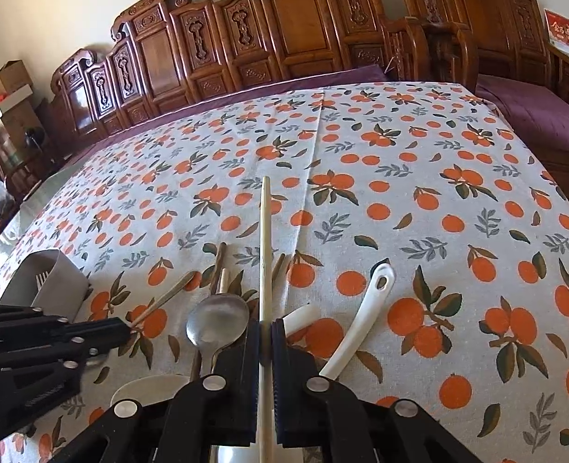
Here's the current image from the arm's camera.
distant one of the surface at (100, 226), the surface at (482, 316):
surface at (100, 226)
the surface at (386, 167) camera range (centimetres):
28.2
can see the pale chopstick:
Yes.
